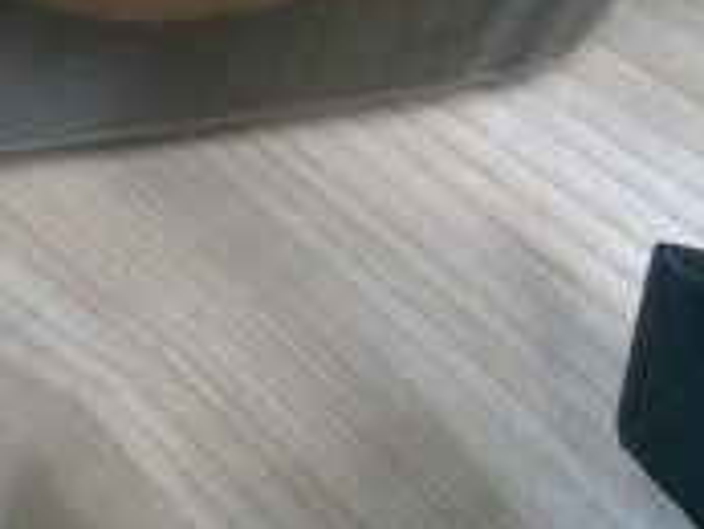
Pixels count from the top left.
In this photo, of the point at 526,335 and the point at 18,50, the more distant one is the point at 526,335.
From the camera's viewpoint, the farther of the point at 286,197 and the point at 347,522 is the point at 286,197.
The point at 50,87 sits 120 mm from the camera.
Between the point at 526,335 and the point at 286,197, the distance is 40 mm.
The point at 470,323 sits 133 mm from the camera.
A straight line from the point at 470,323 to the point at 50,87 would be 69 mm long.
The scene depth at the point at 115,148 is 138 mm.
A straight line from the point at 115,148 to the point at 347,522 would be 67 mm long.
